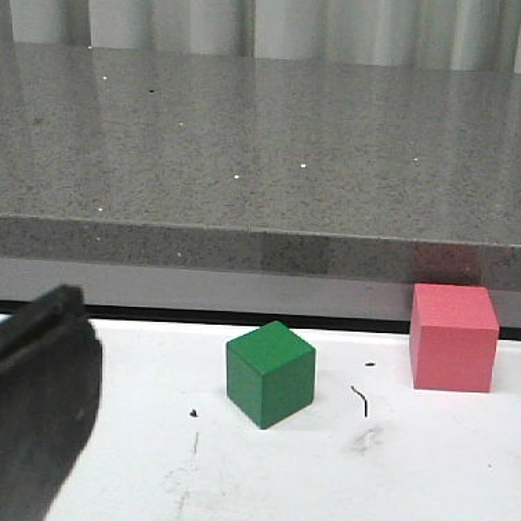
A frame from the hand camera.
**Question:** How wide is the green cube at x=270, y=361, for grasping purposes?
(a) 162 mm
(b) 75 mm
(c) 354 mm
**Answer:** (b) 75 mm

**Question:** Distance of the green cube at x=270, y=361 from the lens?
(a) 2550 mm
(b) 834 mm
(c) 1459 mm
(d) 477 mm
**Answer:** (d) 477 mm

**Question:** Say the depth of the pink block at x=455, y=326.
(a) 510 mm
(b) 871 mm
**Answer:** (a) 510 mm

